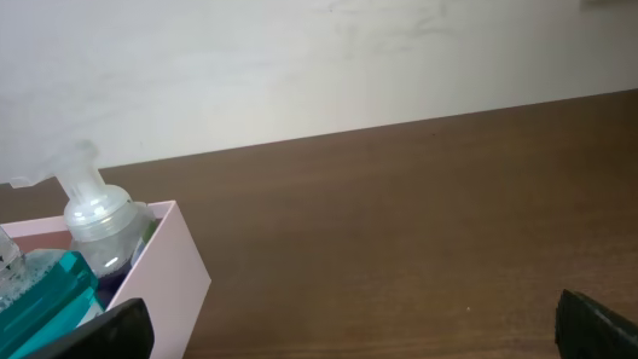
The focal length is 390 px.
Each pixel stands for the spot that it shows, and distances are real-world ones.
dist the spot at (184, 207) to the spot at (384, 266)? 11.1 inches
Calculate the distance from the spot at (633, 163) to the spot at (628, 105). 6.6 inches
Give an estimate of the distance between the spot at (109, 56) and the spot at (331, 125). 13.5 inches
Does the spot at (331, 125) sit beyond the 37 inches mark from the camera? no
Out of the spot at (384, 266) and the spot at (109, 56), which one is the farther away? the spot at (109, 56)
Which is farther from the spot the photo was taken from, the spot at (184, 207) or the spot at (633, 163)? the spot at (184, 207)
Could you estimate how far the spot at (63, 337) is from the camera? 2.9 inches
